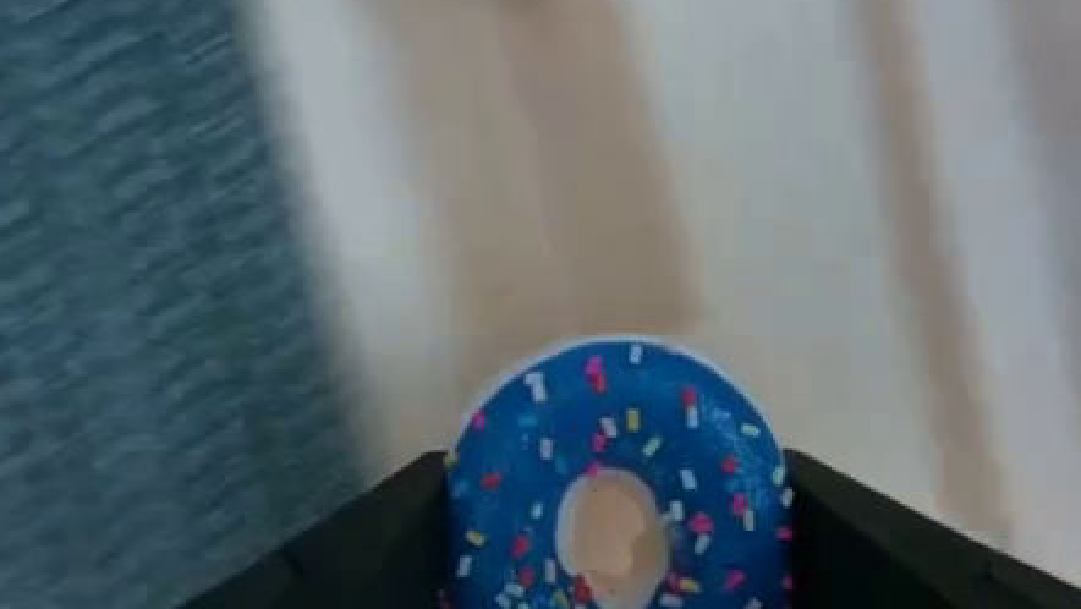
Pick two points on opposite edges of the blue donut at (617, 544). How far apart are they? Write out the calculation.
True span ~ 3.8 cm
Edges: (452, 544), (787, 550)
Apparent span = sqrt((787 - 452)**2 + (550 - 544)**2) = 335 px
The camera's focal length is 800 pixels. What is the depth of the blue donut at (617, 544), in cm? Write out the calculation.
Distance = focal length * true span / apparent span = 800 * 3.8 / 335 = 9.1 cm
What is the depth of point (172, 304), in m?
0.12
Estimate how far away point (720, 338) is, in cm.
12.4
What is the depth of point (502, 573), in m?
0.09
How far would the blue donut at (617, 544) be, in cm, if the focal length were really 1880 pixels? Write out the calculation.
Distance = focal length * true span / apparent span = 1880 * 3.8 / 335 = 21.3 cm
